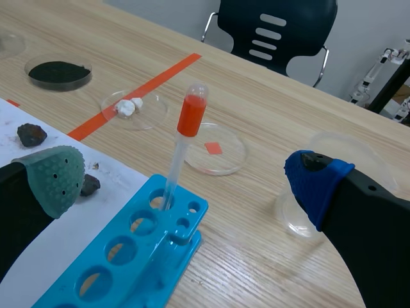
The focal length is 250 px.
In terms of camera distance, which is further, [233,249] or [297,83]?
[297,83]

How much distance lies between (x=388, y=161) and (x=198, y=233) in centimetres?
34.3

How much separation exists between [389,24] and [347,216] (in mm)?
1720

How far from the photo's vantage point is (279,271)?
9.32 inches

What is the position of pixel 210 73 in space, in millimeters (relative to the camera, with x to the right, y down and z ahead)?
(3, -150, 474)

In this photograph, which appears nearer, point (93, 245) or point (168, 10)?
point (93, 245)

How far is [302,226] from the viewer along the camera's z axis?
0.839 ft

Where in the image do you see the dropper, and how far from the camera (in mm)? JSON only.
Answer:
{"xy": [180, 151], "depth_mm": 152}

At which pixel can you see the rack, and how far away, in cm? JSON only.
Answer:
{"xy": [122, 257], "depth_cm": 15.3}

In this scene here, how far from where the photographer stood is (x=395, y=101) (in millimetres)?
1594

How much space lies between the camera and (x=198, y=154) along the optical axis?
12.62 inches

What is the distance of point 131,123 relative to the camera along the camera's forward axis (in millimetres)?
337

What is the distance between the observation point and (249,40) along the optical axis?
43.44 inches

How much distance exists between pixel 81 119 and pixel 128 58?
18.1 cm

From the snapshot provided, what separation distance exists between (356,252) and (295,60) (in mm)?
1529

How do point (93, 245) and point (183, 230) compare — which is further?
point (183, 230)

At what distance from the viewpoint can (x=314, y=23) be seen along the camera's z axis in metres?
0.960

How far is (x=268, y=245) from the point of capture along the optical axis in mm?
254

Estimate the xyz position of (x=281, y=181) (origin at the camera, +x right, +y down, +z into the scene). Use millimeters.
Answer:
(93, 36, 320)
